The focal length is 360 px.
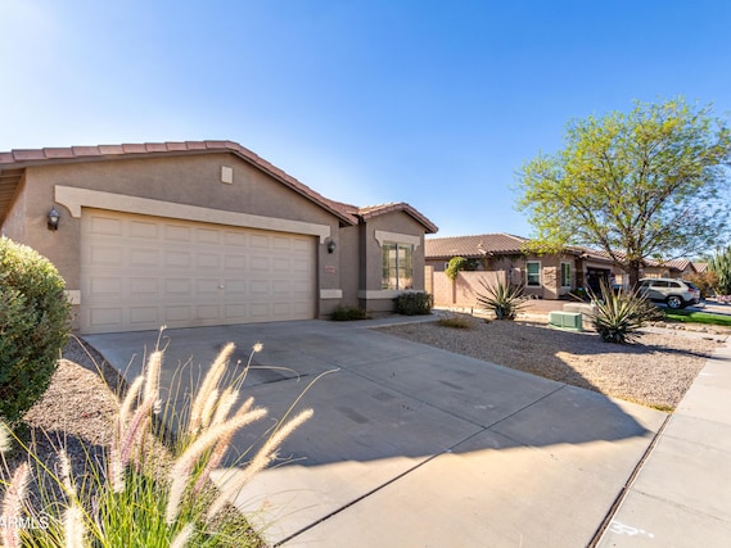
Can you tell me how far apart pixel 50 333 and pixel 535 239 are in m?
19.3

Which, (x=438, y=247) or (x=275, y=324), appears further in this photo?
(x=438, y=247)

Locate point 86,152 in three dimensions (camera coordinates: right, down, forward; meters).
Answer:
(-5.72, -2.51, 7.44)

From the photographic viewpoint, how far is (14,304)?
276 centimetres

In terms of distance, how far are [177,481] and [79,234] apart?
27.2 feet

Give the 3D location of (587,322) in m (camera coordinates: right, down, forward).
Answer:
(8.85, 1.94, 14.26)

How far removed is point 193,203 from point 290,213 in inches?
110

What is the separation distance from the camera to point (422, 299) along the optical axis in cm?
1388

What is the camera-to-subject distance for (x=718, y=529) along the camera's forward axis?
2.64 m

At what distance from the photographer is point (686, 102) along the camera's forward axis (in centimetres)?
1524

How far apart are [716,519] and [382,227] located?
11.6 m

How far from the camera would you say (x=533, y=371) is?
22.3ft

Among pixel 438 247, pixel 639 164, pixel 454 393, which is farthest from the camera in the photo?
pixel 438 247

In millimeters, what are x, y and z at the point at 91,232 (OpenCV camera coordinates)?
(-5864, -885, 7777)

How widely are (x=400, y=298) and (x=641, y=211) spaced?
12.3m

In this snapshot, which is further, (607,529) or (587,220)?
(587,220)

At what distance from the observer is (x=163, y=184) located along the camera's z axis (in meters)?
8.68

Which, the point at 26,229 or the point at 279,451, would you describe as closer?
the point at 279,451

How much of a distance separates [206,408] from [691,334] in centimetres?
1666

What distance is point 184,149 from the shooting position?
28.7 ft

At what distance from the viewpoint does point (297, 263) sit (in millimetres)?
11233

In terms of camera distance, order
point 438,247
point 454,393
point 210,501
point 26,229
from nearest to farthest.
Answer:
1. point 210,501
2. point 454,393
3. point 26,229
4. point 438,247

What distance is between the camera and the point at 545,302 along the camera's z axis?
2165 centimetres
